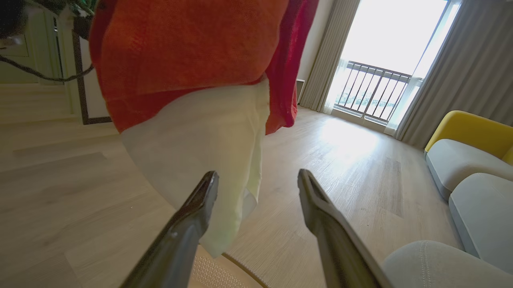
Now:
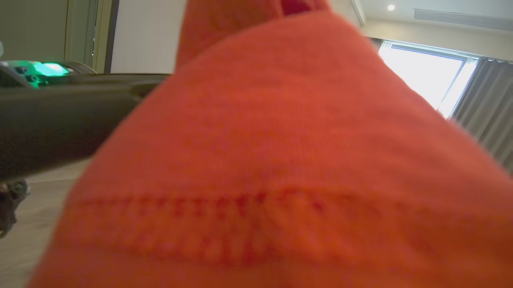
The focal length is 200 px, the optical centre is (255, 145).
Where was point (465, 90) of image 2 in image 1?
[453, 32]
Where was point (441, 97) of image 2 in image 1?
[429, 41]
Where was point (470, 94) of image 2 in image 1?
[458, 36]
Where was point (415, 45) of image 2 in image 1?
out of view
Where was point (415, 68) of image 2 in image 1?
[403, 13]
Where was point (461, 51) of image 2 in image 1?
out of view
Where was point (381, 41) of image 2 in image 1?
out of view
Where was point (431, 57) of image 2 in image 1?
out of view
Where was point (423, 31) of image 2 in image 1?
out of view
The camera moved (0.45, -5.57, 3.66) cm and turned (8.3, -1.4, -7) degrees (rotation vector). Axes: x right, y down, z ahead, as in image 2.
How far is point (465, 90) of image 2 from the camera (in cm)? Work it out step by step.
Match in image 1: (453, 32)
Lens distortion: too large to triangulate
Estimated depth ≈ 267.1 cm
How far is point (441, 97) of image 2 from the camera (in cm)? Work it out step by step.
Match in image 1: (429, 41)
Lens distortion: too large to triangulate
Estimated depth ≈ 287.9 cm
